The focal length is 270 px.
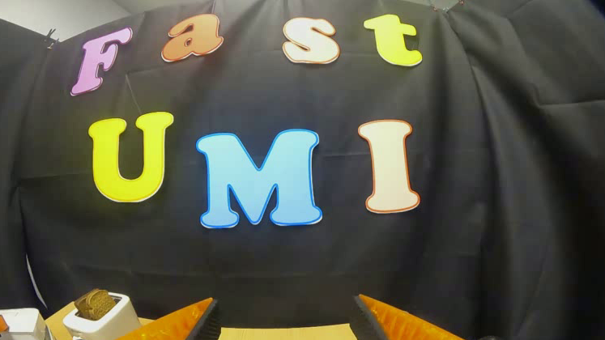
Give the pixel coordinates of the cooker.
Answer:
(19,337)

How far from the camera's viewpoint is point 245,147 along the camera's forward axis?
2.382 ft

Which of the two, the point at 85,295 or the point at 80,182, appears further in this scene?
the point at 80,182

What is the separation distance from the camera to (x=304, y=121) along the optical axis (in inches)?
29.75

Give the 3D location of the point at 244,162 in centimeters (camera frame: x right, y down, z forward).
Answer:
(-16.1, -2.6, 71.8)

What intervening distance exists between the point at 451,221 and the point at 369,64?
2.115 feet

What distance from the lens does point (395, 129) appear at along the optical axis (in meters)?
0.777

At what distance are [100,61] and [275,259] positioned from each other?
3.386 ft

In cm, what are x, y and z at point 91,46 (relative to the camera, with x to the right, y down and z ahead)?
(-83.5, -61.3, 67.8)

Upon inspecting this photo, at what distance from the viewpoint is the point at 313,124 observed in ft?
2.484

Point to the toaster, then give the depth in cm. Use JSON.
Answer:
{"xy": [105, 324], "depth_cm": 35.2}

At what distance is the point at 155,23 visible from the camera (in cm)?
74.1

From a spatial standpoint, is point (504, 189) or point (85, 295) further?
point (504, 189)

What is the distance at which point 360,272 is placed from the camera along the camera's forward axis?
711mm

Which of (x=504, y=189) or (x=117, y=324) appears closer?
(x=117, y=324)

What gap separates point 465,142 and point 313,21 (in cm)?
71.9

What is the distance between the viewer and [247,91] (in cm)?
74.9

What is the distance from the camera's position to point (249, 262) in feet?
2.257

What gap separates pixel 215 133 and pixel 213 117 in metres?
0.056
